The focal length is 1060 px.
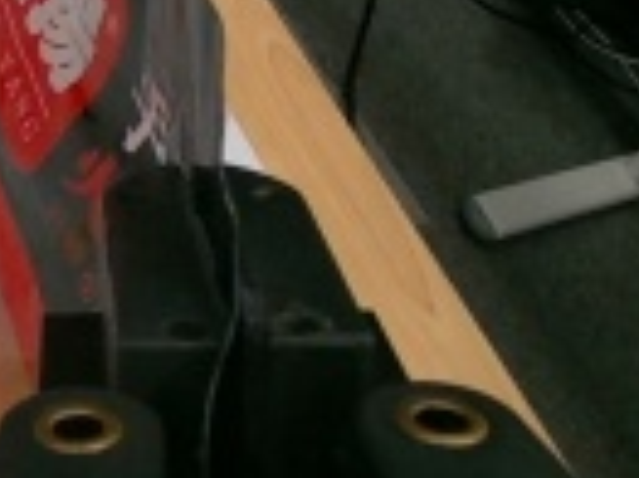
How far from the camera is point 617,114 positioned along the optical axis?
6.128ft

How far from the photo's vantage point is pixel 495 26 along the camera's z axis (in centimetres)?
181.4

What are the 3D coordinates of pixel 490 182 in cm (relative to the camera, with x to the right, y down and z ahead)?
(23.7, -8.3, 160.7)

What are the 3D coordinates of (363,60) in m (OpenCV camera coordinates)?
(0.060, -0.262, 1.591)

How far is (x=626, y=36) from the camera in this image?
1.961 m

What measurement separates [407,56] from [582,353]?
49.5cm

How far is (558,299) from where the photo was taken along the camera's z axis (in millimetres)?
1553

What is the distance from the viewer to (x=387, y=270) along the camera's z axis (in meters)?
0.449

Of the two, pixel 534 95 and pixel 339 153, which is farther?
pixel 534 95

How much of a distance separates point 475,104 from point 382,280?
4.185 ft

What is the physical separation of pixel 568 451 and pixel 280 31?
1049 mm

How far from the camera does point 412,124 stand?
157.5 cm

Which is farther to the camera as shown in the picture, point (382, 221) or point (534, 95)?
point (534, 95)

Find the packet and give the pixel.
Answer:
(31, 114)

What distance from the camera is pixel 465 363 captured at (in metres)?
0.447

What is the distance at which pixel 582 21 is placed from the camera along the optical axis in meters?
1.914

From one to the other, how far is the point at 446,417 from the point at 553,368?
4.741 ft
